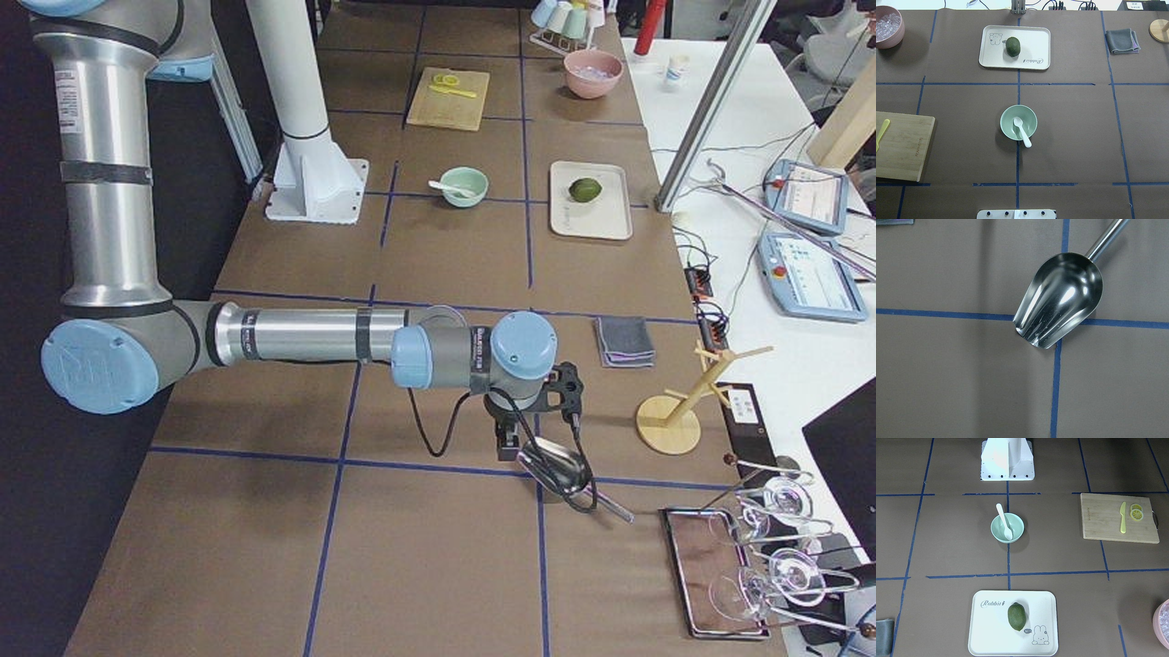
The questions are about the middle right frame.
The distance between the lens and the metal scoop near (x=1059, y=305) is 315 millimeters.
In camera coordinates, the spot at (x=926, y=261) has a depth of 364 millimeters.
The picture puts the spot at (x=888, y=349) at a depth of 371 millimeters.
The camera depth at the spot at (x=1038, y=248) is 342 millimeters.
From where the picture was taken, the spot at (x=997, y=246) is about 350 millimeters away.
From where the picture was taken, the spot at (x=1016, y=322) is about 331 millimeters away.
